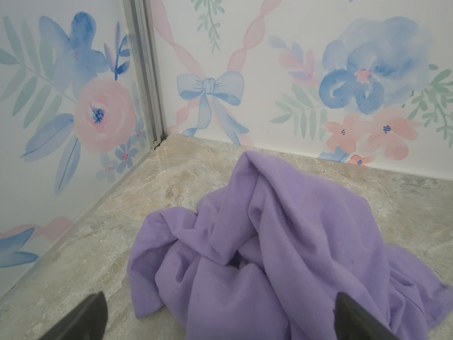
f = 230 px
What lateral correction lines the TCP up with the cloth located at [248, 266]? 0.024 m right.
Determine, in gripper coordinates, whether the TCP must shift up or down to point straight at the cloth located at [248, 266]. Down.
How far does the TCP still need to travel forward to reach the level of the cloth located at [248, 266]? 0.068 m.
